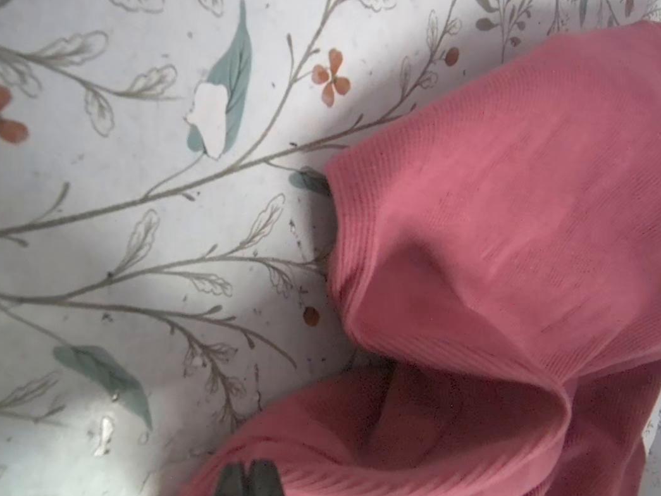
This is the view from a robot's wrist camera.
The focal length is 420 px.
the spot at pixel [116, 493] z distance from camera: 0.11 m
the spot at pixel [191, 442] to the spot at pixel [272, 127] straight line: 0.09 m
camera depth of the spot at pixel [262, 97]: 0.11 m
the spot at pixel [398, 42] depth: 0.14 m
the spot at pixel [398, 42] distance from the spot at pixel [262, 97]: 0.05 m
